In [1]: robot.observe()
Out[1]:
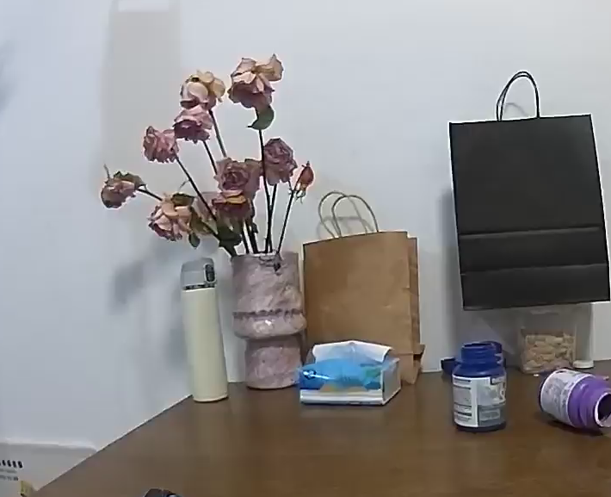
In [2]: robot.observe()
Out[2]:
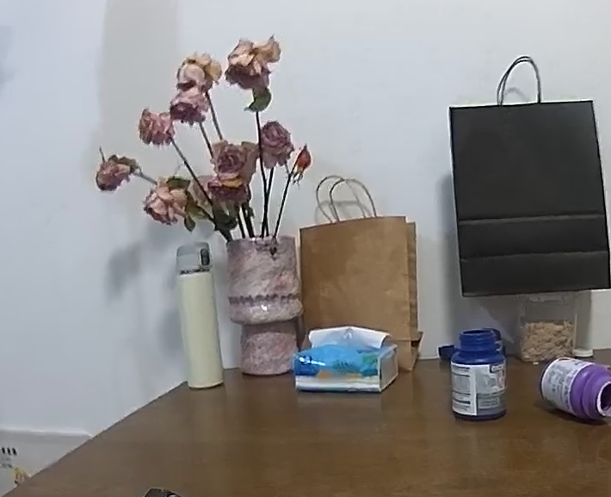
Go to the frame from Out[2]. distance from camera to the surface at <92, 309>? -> Approx. 117.6 centimeters
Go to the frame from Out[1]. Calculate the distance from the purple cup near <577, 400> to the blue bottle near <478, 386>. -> Approx. 11.8 centimeters
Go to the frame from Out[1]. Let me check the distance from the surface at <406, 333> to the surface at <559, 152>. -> Approx. 42.3 centimeters
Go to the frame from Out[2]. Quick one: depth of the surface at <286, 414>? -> Approx. 68.1 centimeters
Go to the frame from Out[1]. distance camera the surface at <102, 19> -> Approx. 126.9 centimeters
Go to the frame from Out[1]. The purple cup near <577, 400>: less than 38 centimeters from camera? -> No
